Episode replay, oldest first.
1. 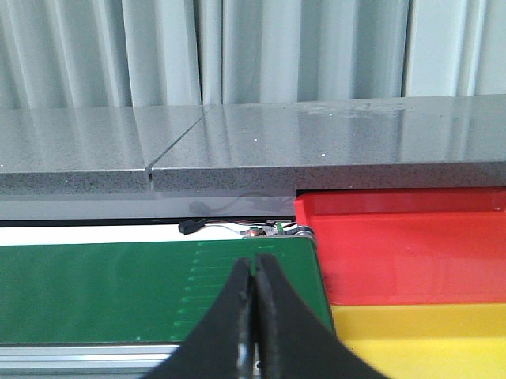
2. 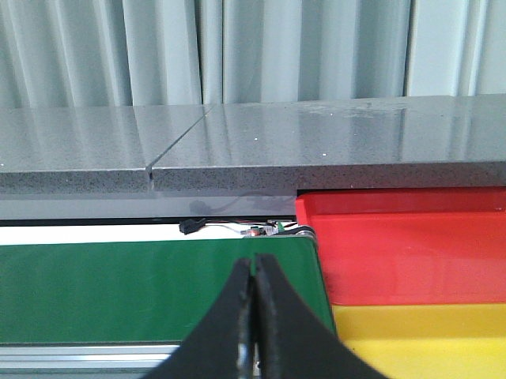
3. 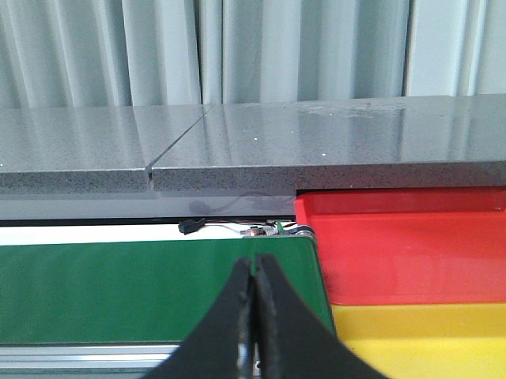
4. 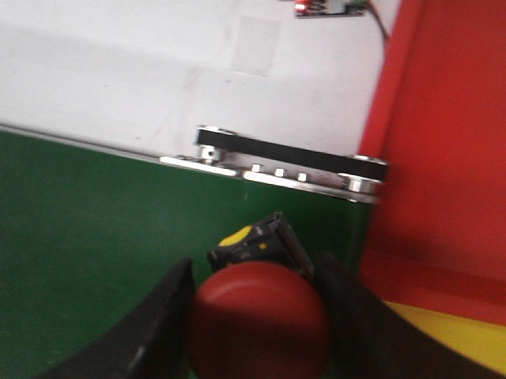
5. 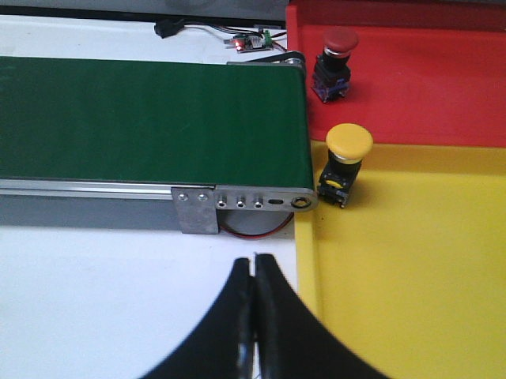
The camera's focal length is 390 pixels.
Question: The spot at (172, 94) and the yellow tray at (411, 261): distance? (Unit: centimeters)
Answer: about 25.8 centimeters

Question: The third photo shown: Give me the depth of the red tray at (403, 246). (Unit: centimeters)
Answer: about 50.8 centimeters

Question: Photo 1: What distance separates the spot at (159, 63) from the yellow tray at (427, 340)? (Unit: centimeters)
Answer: about 104.5 centimeters

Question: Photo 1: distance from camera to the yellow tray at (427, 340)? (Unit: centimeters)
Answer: about 36.0 centimeters

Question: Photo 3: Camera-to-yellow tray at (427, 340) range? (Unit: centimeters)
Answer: about 36.0 centimeters

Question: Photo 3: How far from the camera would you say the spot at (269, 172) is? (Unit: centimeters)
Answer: about 57.4 centimeters

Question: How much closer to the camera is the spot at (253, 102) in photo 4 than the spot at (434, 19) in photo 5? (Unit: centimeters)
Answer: 23.3 centimeters

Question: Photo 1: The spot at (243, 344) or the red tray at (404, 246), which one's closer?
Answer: the spot at (243, 344)

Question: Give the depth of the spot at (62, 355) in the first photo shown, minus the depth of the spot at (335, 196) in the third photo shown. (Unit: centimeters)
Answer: -29.9 centimeters

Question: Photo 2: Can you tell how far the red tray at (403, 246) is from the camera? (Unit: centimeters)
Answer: about 50.8 centimeters

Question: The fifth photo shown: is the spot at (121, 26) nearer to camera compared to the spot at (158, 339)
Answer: no

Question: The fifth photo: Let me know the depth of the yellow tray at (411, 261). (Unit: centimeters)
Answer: about 33.8 centimeters

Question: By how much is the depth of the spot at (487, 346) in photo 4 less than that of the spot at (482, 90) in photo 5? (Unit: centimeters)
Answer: 18.4 centimeters

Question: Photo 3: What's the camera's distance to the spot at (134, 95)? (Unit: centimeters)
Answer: about 117.9 centimeters

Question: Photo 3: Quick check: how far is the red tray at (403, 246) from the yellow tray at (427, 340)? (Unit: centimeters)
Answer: about 16.5 centimeters

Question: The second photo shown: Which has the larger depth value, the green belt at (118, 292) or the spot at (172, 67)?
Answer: the spot at (172, 67)

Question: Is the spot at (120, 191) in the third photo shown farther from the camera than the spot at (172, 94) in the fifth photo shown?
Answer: yes

